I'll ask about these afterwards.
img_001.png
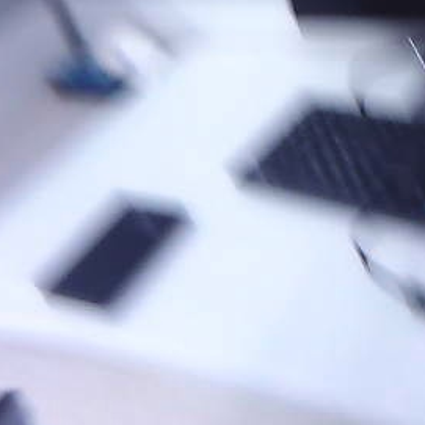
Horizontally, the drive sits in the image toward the left.
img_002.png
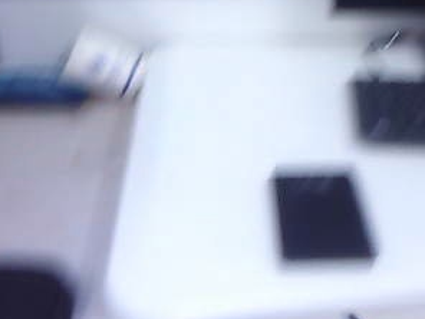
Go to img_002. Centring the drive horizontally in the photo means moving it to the left.
